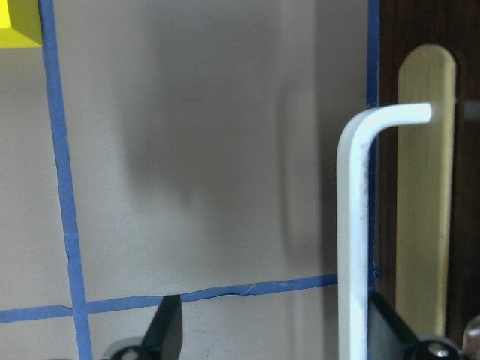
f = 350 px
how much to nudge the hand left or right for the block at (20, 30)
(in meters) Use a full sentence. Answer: I need to move sideways to line up with the block at (20, 30), and the move is 0.143 meters to the left.
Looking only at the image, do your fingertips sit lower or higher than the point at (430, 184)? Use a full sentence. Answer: In the image, the fingertips appear lower than the point at (430, 184).
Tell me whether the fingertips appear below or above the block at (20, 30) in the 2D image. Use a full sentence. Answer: The fingertips appear below the block at (20, 30) in the 2D image.
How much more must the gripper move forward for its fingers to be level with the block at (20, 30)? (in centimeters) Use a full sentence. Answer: The forward distance from the fingertips along the gripper's axis to the block at (20, 30) is 5.7 centimeters.
